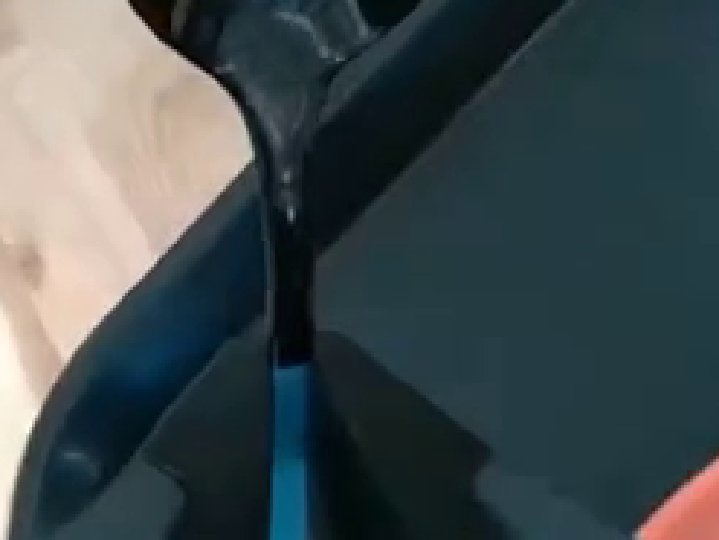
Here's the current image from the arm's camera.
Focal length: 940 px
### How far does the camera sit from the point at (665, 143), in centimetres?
Around 20.2 centimetres.

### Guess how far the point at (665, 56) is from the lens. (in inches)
Around 8.2 inches.

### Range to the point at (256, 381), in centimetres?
Around 9.1 centimetres.

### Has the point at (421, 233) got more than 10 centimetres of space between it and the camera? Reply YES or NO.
YES.

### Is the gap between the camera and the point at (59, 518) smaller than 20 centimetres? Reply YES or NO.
NO.

